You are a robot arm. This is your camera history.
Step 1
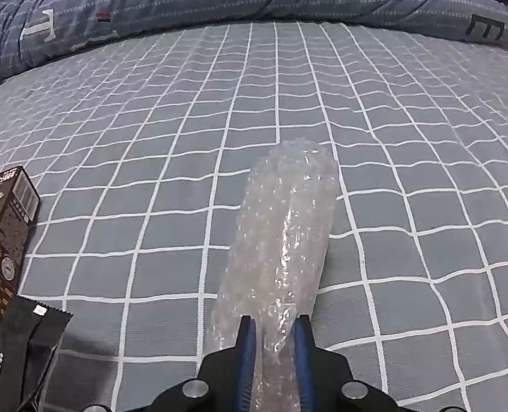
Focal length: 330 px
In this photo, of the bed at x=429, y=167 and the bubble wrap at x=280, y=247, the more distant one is the bed.
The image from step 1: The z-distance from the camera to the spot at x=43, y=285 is 20.0 cm.
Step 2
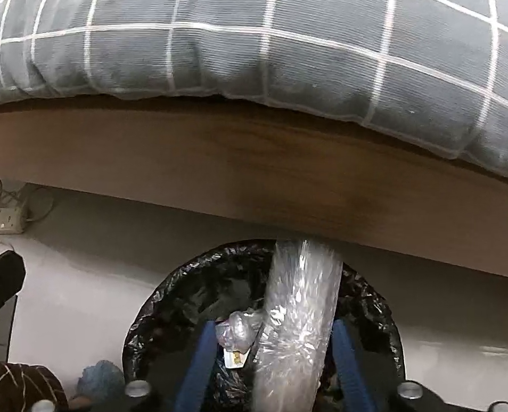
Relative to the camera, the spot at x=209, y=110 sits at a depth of 20.0 cm.
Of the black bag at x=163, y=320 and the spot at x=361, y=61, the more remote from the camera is the black bag at x=163, y=320.
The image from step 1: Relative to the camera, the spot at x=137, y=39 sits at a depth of 66.5 cm.
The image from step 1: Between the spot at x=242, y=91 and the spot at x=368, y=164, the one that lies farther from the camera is the spot at x=242, y=91.
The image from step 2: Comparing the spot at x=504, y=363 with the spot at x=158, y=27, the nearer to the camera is the spot at x=158, y=27.
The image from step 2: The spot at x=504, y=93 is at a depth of 10.9 cm.
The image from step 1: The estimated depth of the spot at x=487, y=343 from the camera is 14.7 cm.
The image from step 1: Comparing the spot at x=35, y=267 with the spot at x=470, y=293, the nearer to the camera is the spot at x=470, y=293.
